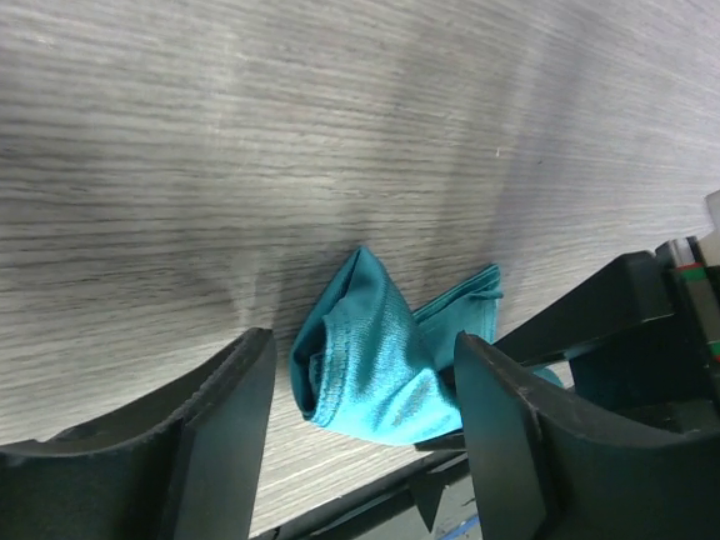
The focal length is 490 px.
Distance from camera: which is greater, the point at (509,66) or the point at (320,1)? the point at (509,66)
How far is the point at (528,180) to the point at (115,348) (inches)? ~7.1 inches
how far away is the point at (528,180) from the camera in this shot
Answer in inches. ~8.9 inches
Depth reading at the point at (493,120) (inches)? ~7.5 inches
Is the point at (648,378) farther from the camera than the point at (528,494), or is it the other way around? the point at (648,378)
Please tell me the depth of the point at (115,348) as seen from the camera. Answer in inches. ~5.3 inches
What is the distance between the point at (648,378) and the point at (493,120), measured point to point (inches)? ~4.3 inches
